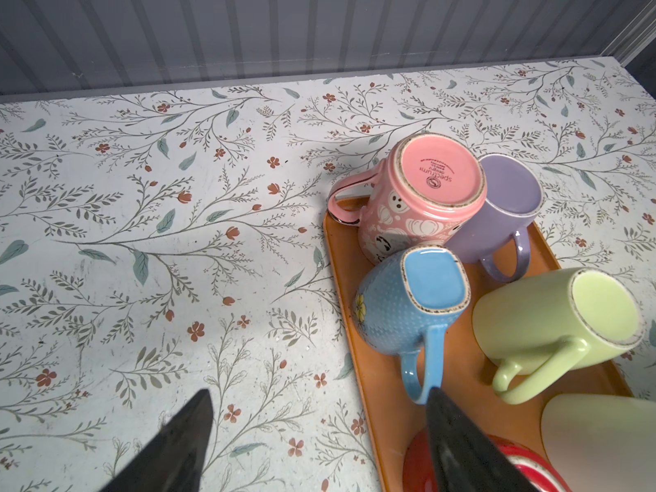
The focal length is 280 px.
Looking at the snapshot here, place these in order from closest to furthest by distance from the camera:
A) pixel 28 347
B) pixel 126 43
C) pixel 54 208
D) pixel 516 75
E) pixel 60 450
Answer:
pixel 60 450
pixel 28 347
pixel 54 208
pixel 126 43
pixel 516 75

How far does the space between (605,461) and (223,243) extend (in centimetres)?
36.9

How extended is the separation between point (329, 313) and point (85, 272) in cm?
25.4

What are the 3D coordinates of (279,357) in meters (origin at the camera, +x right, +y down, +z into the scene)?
(-0.048, 0.102, 0.267)

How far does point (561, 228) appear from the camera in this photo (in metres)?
0.38

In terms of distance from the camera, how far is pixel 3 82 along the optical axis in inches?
14.39

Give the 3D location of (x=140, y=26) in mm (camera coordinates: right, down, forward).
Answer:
(-248, -271, 355)

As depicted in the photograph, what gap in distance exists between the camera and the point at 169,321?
0.27m

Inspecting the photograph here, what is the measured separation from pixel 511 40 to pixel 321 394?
652mm

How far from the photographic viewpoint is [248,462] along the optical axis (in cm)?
23.1

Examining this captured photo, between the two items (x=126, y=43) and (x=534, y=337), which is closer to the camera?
(x=534, y=337)

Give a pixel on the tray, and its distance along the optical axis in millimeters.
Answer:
[463,376], 281 millimeters

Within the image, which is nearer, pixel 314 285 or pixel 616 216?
pixel 314 285

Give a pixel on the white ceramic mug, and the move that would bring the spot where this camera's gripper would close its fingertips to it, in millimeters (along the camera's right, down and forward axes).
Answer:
[623,438], offset (213, 76, 108)

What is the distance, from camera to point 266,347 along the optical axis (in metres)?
0.27

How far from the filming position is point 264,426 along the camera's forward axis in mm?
243

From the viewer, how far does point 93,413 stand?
22.9 centimetres

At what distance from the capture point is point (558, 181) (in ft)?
1.36

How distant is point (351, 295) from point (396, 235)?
0.08 meters
